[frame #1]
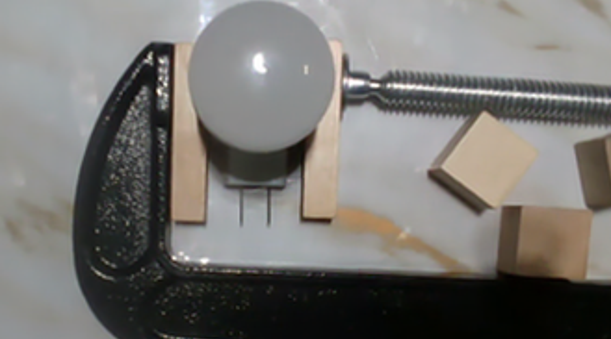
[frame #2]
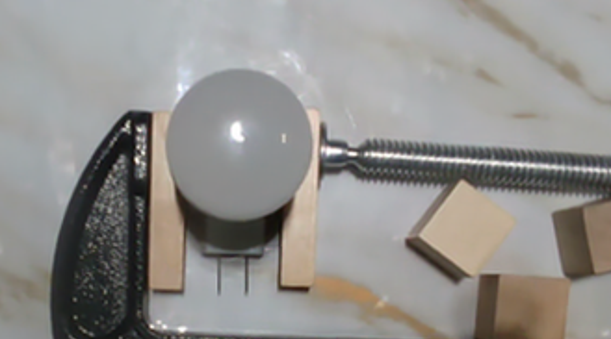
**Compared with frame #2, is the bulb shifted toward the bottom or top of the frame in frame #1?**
top

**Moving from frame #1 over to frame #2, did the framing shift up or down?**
up

